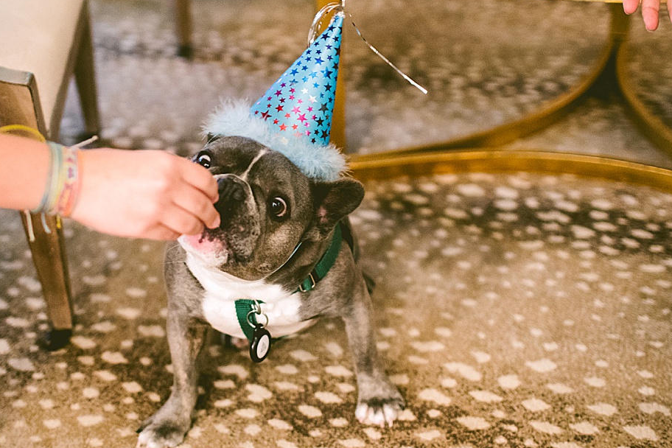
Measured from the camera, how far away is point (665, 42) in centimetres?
265

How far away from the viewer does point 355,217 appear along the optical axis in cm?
192

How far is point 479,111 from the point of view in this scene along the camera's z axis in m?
2.31

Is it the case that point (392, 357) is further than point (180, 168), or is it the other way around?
point (392, 357)

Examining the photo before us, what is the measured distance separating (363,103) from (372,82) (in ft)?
0.47

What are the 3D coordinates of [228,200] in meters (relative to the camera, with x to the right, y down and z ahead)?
(-0.13, -0.03, 1.00)

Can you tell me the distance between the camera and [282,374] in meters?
1.49

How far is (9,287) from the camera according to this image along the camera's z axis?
5.51ft

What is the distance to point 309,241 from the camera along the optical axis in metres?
1.18

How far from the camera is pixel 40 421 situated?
4.50 ft

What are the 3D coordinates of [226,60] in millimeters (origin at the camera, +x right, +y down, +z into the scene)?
(-354, -530, 2594)

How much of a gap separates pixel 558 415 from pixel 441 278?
406 mm

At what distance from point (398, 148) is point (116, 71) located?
982mm

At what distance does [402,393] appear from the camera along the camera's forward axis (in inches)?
57.0

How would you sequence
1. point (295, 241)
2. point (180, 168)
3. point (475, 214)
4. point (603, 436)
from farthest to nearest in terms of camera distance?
point (475, 214) > point (603, 436) > point (295, 241) > point (180, 168)

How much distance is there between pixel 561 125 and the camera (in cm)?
226

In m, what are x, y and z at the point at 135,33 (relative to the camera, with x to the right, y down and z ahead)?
(-0.70, -0.67, 2.78)

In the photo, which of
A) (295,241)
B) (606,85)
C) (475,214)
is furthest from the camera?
(606,85)

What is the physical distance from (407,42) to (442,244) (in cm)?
107

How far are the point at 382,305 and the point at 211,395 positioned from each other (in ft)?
1.32

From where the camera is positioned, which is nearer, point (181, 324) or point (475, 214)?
point (181, 324)

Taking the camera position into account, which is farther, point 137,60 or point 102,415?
point 137,60

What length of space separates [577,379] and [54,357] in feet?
3.12
